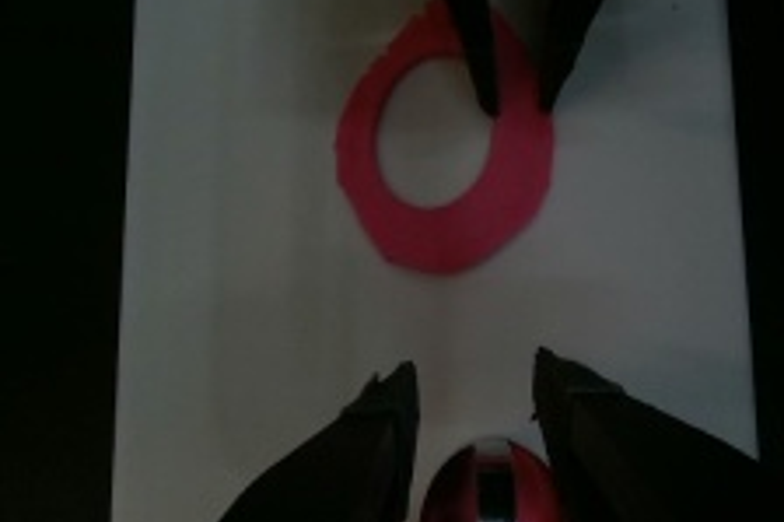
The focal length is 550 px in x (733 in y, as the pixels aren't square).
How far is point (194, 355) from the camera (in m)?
0.222
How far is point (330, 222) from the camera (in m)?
0.225
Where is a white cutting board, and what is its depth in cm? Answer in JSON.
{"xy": [257, 310], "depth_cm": 22.3}
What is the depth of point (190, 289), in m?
0.225
